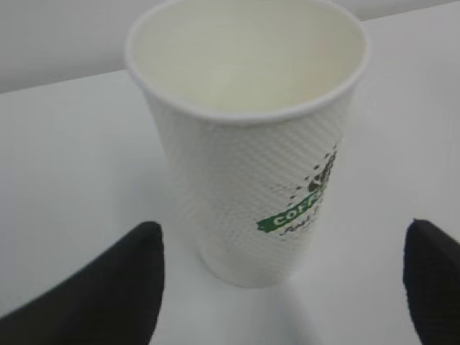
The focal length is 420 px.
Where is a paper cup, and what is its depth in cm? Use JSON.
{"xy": [246, 73], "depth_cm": 20.0}
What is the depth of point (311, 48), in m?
0.180
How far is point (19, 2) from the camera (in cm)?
29.4
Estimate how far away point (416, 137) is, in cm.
29.3
